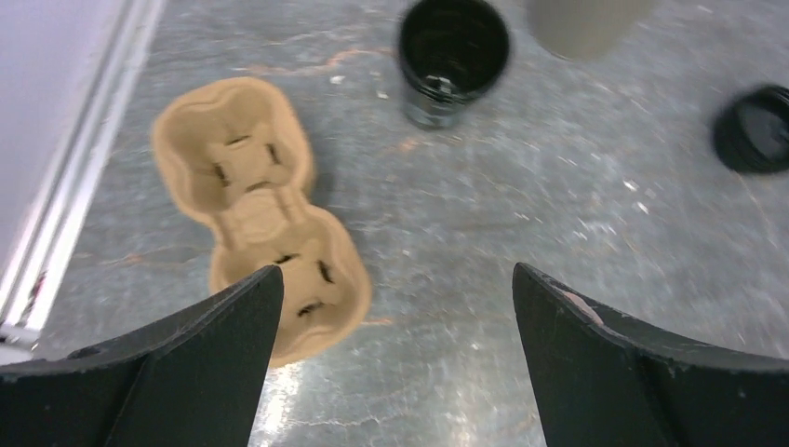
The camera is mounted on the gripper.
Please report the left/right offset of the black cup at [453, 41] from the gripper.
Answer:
49 millimetres right
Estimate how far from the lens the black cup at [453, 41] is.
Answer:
About 343 millimetres
